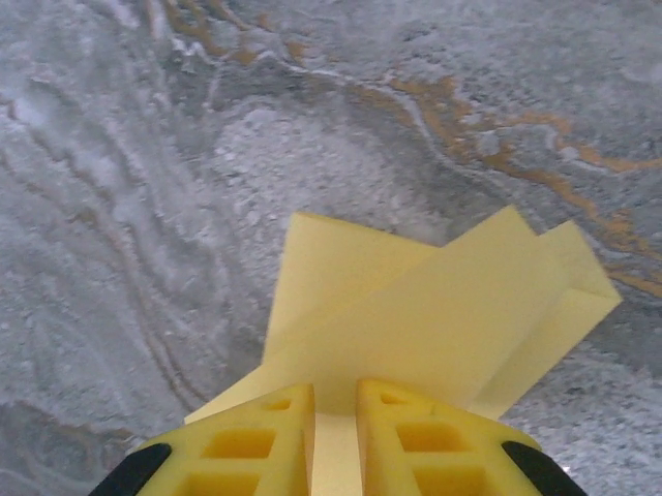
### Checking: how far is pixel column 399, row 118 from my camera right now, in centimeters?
9.9 centimeters or so.

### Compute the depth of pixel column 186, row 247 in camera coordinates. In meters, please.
It's roughly 0.126 meters from the lens.

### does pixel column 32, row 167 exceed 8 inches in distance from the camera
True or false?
False.

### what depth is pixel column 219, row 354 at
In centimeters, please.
Roughly 12.8 centimeters.

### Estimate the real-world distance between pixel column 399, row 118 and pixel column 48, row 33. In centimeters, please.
Looks like 12.4 centimeters.

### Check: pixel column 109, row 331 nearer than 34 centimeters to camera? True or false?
True.

